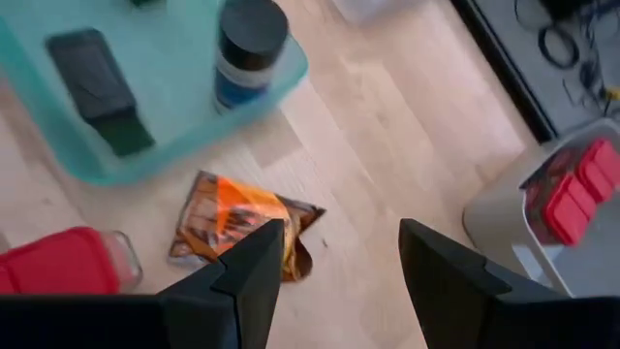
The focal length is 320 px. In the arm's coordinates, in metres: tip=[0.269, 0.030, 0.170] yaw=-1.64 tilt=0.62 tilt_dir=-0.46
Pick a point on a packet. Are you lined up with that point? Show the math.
Packet: pixel (240, 222)
Spot straight below the gripper: (269, 237)
Error right in the image ≈ -0.027 m
Error up in the image ≈ 0.011 m
Image right, in the arm's axes = (cos(yaw), sin(yaw)) = (cos(-1.64), sin(-1.64)) = (-0.069, -0.998)
Image up, in the arm's axes = (-sin(yaw), cos(yaw)) = (0.998, -0.069)
Move = error right · image right + error up · image up = -0.027 · (-0.069, -0.998) + 0.011 · (0.998, -0.069) = (0.013, 0.026) m
Target = tip + move = (0.269, 0.030) + (0.013, 0.026) = (0.282, 0.056) m
Length of the move = √(0.013² + 0.026²) = 0.029 m
Lined up (within 0.02 m)? 0.029 ≥ 0.02, so no
